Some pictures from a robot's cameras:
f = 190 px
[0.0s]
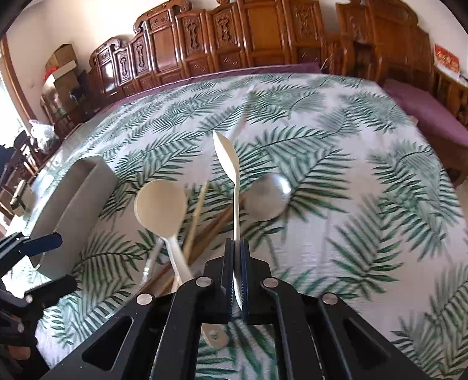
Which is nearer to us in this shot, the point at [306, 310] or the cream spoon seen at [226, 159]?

The point at [306, 310]

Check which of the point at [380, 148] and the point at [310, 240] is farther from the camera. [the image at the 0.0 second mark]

The point at [380, 148]

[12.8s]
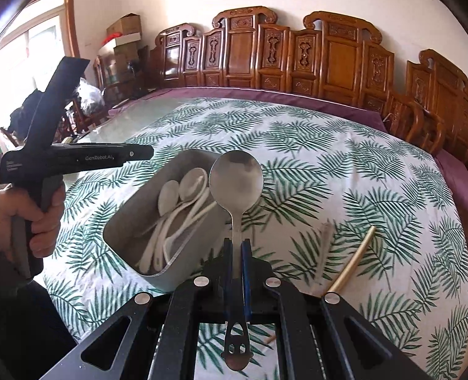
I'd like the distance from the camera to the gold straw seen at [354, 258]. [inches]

7.5 inches

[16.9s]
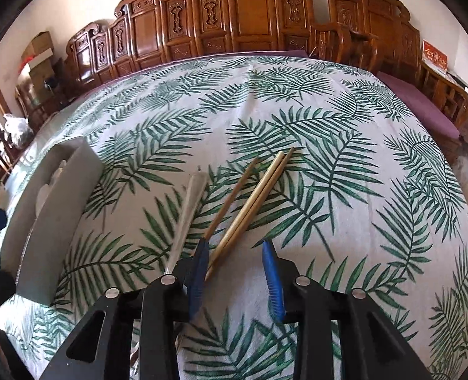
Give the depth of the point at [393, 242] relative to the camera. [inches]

4.4 inches

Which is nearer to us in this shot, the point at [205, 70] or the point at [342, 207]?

The point at [342, 207]

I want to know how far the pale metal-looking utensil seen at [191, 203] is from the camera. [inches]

6.2 inches

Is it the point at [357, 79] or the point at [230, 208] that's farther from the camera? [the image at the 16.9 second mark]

The point at [357, 79]

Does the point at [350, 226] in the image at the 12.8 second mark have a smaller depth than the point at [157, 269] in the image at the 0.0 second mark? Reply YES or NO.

NO

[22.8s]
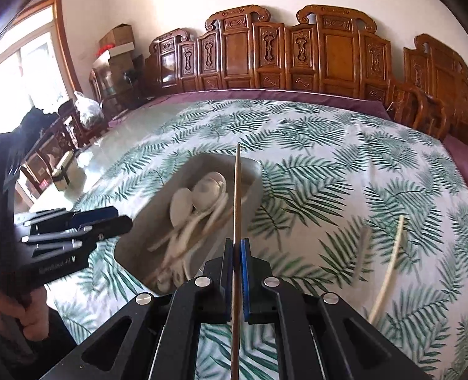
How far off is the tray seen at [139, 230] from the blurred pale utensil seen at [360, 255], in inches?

11.0 inches

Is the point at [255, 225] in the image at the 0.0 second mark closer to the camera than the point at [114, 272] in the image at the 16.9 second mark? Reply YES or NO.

NO

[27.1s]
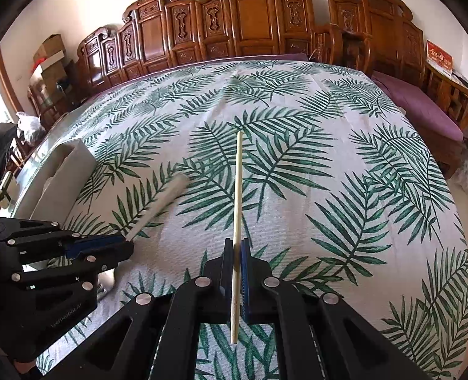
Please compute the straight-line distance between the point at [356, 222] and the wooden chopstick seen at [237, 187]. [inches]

4.1 inches

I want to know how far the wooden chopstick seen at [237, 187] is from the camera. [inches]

5.9 inches

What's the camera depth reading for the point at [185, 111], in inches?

11.3 inches

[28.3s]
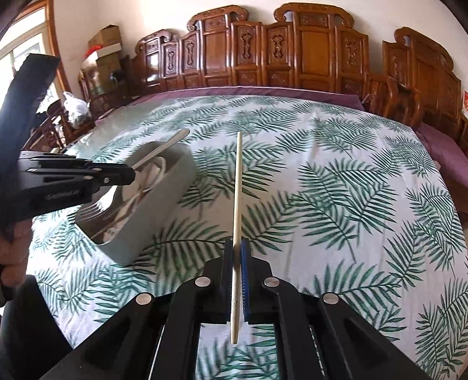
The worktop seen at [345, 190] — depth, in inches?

9.8 inches

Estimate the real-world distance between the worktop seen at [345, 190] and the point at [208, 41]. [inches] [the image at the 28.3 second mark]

56.7 inches

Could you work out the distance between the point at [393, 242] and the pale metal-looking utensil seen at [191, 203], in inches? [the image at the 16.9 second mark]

7.0 inches

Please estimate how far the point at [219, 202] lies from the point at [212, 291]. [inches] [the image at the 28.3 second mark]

7.6 inches

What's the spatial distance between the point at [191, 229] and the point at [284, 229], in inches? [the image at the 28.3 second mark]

4.6 inches

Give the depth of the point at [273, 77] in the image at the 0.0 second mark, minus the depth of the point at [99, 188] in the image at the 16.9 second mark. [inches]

10.2 inches

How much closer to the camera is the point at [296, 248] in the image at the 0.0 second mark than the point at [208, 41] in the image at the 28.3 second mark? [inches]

37.2 inches

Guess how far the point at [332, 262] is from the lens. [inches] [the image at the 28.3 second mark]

7.0 inches

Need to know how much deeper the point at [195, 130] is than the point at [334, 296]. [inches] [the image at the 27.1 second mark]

7.1 inches

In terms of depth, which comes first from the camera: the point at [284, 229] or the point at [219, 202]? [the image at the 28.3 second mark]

The point at [284, 229]

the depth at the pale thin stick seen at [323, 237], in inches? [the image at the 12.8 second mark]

9.1 inches

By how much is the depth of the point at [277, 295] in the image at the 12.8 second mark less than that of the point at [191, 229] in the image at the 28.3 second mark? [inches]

6.7 inches

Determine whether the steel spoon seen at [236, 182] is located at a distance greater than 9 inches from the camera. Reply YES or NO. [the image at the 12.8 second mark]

NO

